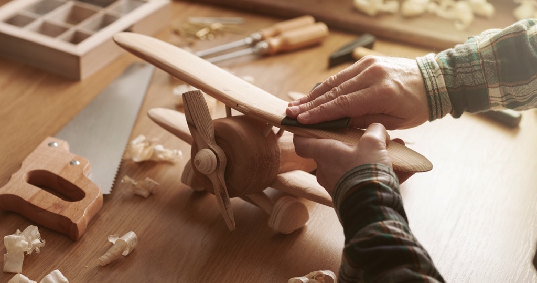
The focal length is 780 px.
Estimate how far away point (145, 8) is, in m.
1.198
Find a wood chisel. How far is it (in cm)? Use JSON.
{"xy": [282, 42], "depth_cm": 119.8}
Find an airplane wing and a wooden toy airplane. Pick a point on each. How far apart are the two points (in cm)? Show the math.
Airplane wing: at (246, 94), depth ≈ 85.1 cm
Wooden toy airplane: at (244, 137), depth ≈ 82.1 cm
Gap across the image ≈ 4.7 cm
Depth gap = 85.1 - 82.1 = 3.0 cm
Distance = sqrt(gap across the image^2 + depth gap^2) = sqrt(4.7^2 + 3.0^2) = 5.6 cm
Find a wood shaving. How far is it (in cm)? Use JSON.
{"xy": [151, 150], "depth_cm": 97.6}
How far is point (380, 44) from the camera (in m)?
1.242
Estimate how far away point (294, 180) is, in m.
0.863
